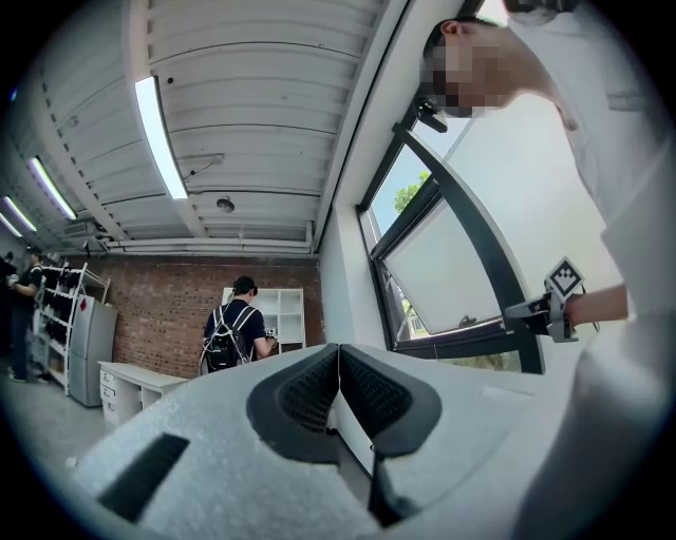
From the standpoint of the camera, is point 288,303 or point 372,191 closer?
point 372,191

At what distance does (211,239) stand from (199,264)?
1.910ft

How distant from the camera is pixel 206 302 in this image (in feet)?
6.067

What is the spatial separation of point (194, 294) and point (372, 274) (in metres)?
2.434

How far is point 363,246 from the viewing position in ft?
5.055

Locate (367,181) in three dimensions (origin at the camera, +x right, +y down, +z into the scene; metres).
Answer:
(0.313, -0.894, 1.531)

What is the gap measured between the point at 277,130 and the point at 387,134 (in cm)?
100.1

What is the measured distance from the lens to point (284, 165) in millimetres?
1510

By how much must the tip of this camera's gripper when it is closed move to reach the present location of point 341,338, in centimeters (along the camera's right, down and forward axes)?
(3.5, 60.6, 128.6)

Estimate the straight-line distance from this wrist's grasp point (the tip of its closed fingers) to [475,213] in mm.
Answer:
762

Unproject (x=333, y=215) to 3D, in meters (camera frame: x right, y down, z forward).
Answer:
(-0.045, -0.604, 1.807)

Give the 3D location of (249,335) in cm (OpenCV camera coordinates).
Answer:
(-61.9, 49.1, 99.5)

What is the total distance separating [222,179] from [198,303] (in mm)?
1690

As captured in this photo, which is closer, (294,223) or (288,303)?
(288,303)

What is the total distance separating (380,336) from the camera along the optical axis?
1.144 meters

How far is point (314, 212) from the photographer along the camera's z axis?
7.275ft

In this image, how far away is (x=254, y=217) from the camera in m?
2.119

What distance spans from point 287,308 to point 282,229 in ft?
4.133

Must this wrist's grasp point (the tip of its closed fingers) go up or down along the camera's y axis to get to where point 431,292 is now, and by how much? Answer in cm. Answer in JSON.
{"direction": "down", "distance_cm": 12.4}

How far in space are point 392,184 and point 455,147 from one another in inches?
27.14

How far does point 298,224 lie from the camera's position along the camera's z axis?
93.30 inches

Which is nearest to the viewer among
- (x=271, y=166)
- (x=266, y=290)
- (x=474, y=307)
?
(x=474, y=307)

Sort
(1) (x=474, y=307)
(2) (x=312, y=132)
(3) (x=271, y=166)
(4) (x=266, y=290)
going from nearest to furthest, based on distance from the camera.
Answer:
(1) (x=474, y=307) → (2) (x=312, y=132) → (3) (x=271, y=166) → (4) (x=266, y=290)

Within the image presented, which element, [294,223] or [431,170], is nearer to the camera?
[431,170]

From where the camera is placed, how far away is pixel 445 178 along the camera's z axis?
2.151 feet

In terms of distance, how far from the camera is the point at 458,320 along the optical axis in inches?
31.50

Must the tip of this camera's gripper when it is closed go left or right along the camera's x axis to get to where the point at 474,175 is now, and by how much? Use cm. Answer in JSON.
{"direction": "right", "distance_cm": 69.7}
